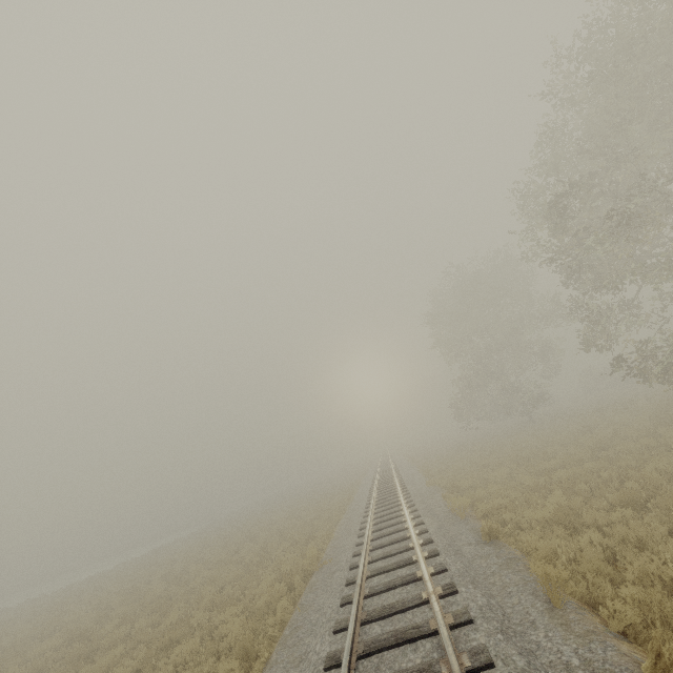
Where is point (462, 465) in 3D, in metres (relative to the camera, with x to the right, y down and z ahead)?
(8.68, 8.90, 23.25)

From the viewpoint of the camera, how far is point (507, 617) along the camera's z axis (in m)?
5.37

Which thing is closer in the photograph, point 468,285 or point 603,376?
point 468,285

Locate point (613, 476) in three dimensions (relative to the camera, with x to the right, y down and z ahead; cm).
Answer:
(867, 439, 1053)

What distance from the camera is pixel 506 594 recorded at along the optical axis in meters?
6.03

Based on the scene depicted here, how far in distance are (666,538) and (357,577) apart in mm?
6650

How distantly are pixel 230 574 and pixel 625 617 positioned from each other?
14.1 metres

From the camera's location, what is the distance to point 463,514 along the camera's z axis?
439 inches

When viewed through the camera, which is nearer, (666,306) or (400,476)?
(666,306)

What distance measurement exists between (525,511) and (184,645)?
10146mm

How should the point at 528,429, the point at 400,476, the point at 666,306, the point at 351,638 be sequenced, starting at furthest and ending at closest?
the point at 528,429, the point at 400,476, the point at 666,306, the point at 351,638

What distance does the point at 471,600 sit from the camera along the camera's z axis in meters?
5.91

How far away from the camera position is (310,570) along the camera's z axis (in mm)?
11781

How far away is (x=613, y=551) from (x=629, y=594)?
2.08 metres

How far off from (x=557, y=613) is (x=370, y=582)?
437cm

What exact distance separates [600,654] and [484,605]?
187 centimetres

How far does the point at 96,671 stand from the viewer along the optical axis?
9.16m

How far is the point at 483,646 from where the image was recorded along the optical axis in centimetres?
463

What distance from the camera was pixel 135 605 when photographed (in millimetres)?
15500

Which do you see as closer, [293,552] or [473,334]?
[293,552]

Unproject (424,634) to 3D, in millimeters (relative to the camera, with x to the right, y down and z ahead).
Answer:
(1392, 4727, 5336)

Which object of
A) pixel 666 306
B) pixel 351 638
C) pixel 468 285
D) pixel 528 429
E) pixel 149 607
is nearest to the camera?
pixel 351 638

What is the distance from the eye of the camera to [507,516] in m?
9.95
